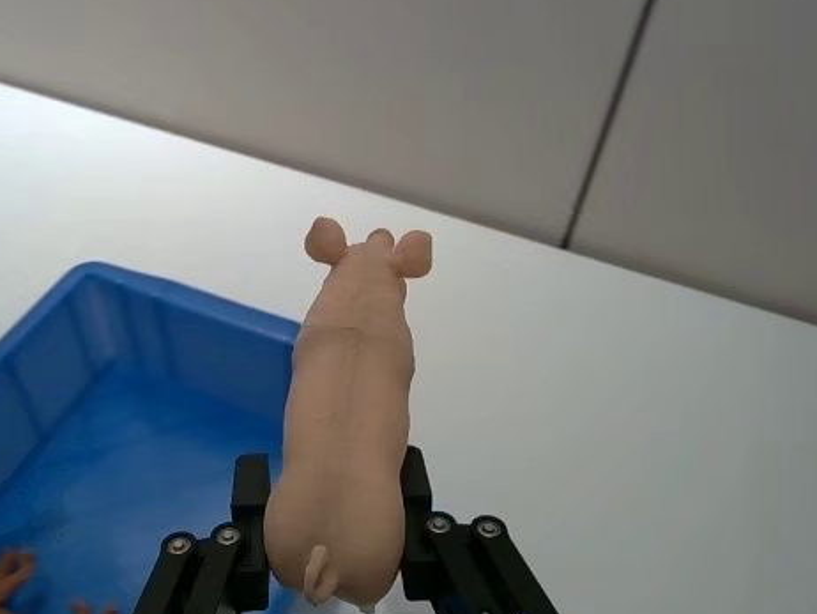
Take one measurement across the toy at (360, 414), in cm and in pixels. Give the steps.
True size ≈ 2.7 cm
Endpoints: (287, 407), (406, 419)
Size in pixels = √((406 − 287)² + (419 − 407)²) = 120 px
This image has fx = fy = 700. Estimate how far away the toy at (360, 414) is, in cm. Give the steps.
Distance = focal length × true size / size in pixels = 700 × 2.7 / 120 = 15.8 cm
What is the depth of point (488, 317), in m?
0.449
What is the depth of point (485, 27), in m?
0.432
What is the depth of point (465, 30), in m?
0.440
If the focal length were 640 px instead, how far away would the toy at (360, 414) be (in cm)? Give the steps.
Distance = focal length × true size / size in pixels = 640 × 2.7 / 120 = 14.4 cm
